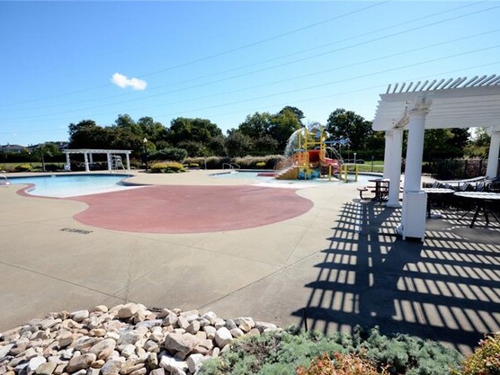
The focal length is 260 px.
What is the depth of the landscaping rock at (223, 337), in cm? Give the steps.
Edges: (214, 341), (230, 331)
Real size: about 17.8 cm
Size in pixels = sqrt((230 - 214)^2 + (341 - 331)^2) = 19 px
Distance = focal length * real size / size in pixels = 260 * 17.8 / 19 = 243.6 cm
